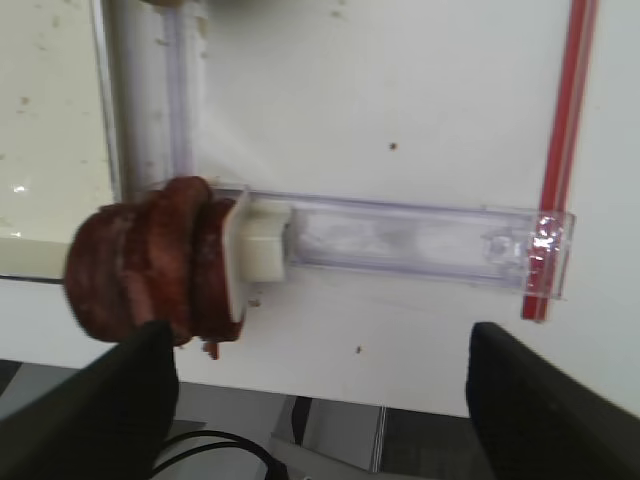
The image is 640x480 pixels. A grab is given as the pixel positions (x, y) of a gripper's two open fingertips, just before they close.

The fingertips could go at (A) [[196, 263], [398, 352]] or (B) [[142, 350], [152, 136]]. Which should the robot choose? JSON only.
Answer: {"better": "B", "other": "finger_hits_object"}

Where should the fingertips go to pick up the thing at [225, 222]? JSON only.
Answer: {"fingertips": [[80, 203], [292, 304]]}

